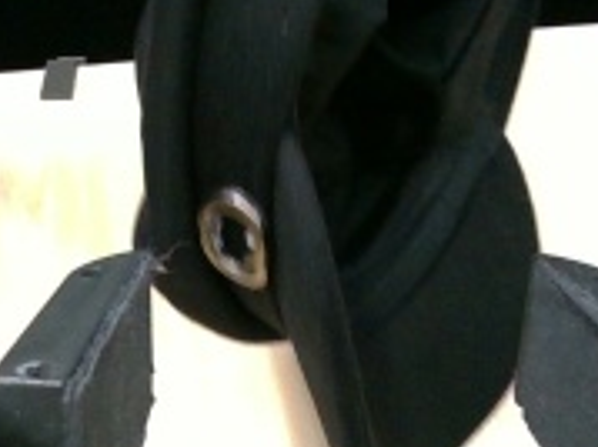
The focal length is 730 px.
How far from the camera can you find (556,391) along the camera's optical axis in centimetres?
10.0

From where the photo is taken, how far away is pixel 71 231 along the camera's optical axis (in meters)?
0.393

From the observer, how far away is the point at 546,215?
0.430m

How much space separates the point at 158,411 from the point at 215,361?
37 mm

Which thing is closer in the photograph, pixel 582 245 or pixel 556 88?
pixel 582 245

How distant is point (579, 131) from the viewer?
48.9 centimetres

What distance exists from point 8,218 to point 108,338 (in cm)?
34.6

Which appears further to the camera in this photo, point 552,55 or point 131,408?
point 552,55

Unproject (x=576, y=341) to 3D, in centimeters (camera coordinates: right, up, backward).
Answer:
(3.5, -1.5, -9.3)

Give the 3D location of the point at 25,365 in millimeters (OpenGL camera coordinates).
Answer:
(-28, -15, -73)

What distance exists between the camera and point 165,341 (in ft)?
1.138

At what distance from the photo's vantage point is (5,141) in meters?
0.443

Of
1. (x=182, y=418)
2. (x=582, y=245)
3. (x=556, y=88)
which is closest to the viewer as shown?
(x=182, y=418)

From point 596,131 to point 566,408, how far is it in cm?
43.4

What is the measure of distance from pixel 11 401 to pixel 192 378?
27.1 cm

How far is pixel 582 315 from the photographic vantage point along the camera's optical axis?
0.303ft

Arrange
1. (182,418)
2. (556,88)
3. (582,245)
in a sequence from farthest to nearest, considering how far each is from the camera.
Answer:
(556,88)
(582,245)
(182,418)

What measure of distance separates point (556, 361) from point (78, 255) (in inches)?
12.62

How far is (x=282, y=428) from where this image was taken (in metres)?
0.320

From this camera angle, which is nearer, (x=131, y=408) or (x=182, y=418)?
(x=131, y=408)

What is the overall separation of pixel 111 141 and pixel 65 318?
0.383m

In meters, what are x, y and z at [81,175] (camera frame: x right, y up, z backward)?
(-0.129, 0.029, -0.427)

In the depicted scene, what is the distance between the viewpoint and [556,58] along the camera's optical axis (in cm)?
55.1
